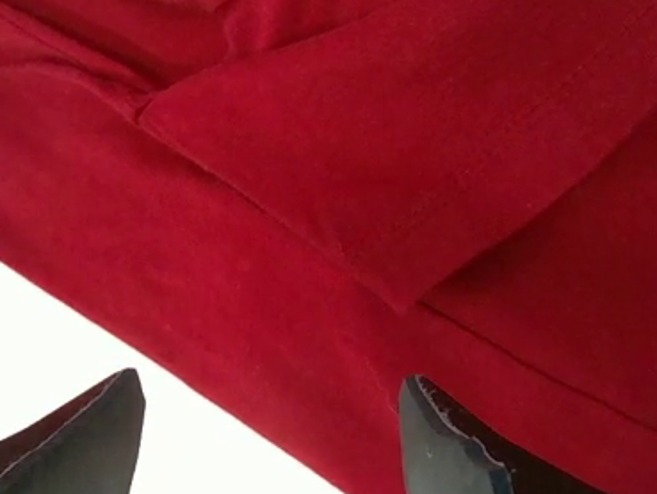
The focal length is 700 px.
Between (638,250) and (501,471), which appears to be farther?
(638,250)

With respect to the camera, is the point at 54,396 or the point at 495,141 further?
the point at 54,396

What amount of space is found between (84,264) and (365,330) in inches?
5.39

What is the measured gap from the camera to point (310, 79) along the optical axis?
0.211 metres

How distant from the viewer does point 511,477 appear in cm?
9.0

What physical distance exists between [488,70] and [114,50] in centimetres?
14.2

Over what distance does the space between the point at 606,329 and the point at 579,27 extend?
0.075 meters

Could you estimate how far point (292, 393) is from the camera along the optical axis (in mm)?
240

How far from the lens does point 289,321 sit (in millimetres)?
234

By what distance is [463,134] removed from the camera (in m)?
0.195

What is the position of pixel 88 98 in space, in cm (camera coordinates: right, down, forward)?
(-9.2, -5.6, 26.9)

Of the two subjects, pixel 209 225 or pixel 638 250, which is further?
pixel 209 225

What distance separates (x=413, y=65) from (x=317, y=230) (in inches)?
2.22

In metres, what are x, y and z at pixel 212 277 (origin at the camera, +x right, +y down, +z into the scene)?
(-0.042, 0.011, 0.250)

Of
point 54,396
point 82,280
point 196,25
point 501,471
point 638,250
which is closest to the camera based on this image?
point 501,471

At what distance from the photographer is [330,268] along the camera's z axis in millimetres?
222

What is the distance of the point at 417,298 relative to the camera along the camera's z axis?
207 mm

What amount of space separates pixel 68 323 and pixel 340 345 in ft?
0.486

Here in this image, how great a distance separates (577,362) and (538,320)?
15 mm

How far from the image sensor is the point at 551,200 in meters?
0.184

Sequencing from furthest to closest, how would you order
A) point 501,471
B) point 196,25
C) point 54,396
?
point 54,396 → point 196,25 → point 501,471

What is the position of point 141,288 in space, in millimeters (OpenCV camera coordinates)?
(-74, 16, 275)

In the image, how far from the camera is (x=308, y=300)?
0.747ft
